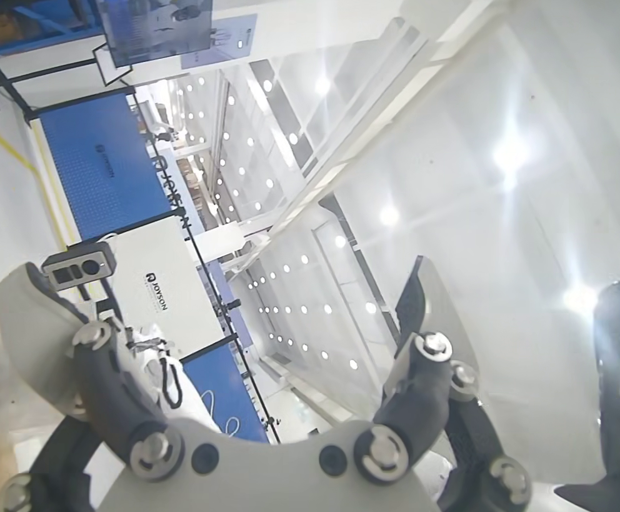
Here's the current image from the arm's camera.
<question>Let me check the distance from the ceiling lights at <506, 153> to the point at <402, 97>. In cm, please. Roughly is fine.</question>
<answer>176</answer>
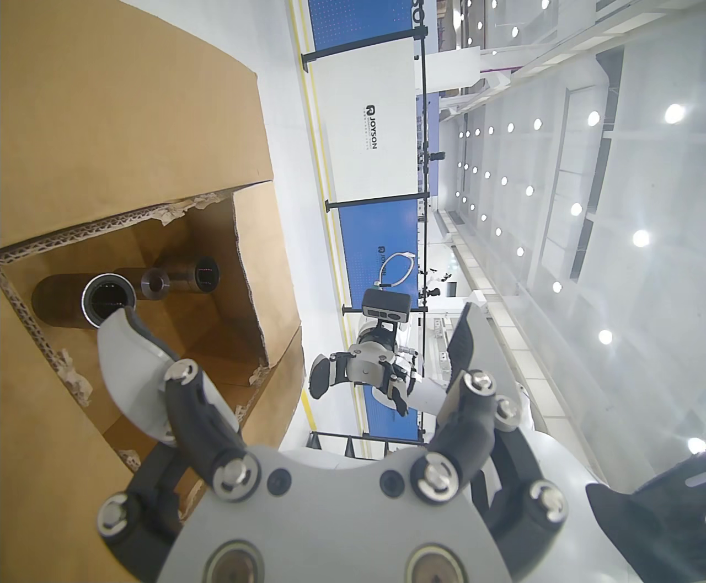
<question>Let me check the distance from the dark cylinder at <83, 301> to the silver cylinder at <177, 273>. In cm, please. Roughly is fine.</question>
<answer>13</answer>
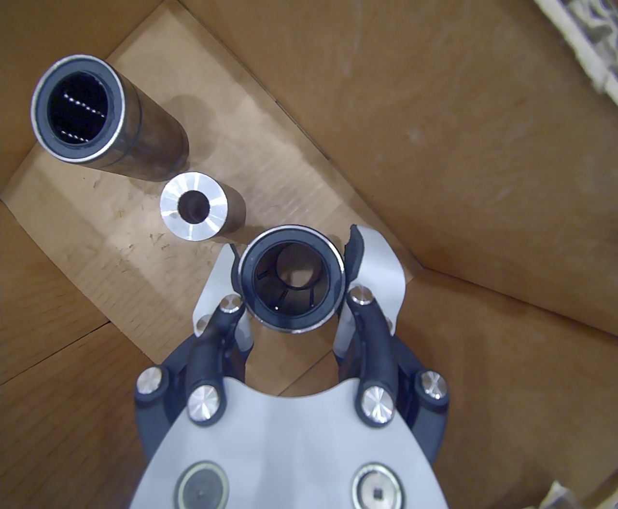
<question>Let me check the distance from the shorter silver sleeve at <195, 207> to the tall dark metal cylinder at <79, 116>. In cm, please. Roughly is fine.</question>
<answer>8</answer>
